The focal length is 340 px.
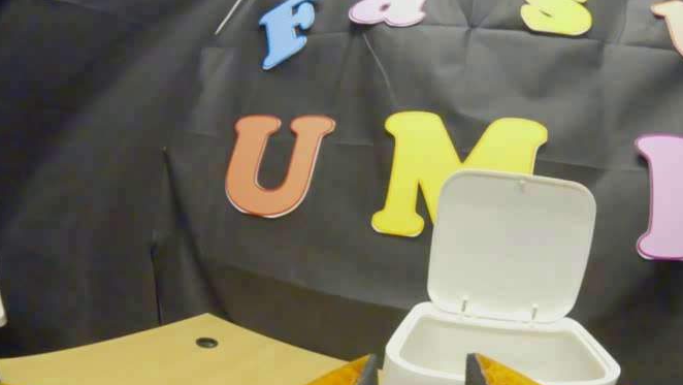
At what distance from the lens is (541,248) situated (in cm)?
32.1

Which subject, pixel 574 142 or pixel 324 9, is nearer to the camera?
pixel 574 142

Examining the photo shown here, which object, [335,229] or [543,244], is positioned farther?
[335,229]

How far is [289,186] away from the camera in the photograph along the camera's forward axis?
2.655 feet

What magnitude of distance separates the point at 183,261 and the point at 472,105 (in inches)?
36.84

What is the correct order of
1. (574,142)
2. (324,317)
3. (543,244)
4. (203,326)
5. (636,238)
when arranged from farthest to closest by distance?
(203,326)
(324,317)
(574,142)
(636,238)
(543,244)

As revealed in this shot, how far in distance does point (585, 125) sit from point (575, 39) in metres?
0.28

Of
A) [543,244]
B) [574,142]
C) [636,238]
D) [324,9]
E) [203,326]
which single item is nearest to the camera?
[543,244]

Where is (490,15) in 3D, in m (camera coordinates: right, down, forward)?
(0.345, -0.535, 0.679)

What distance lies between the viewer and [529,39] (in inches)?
24.58

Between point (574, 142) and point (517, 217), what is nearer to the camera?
point (517, 217)

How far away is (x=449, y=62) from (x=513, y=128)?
0.25 m

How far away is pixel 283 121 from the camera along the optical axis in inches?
34.02

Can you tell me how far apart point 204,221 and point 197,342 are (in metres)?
0.37

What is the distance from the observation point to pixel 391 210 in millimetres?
700

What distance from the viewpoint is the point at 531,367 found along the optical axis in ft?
0.99

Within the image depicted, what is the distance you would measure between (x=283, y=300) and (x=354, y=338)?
0.20 metres

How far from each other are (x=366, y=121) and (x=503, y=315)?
0.57m

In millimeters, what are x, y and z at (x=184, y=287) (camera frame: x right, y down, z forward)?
(-517, 315, 920)

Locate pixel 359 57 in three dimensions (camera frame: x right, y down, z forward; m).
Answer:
(0.028, -0.405, 0.810)

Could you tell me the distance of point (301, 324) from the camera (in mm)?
744

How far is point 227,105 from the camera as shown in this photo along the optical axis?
94.6 cm

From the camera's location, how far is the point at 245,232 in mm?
836
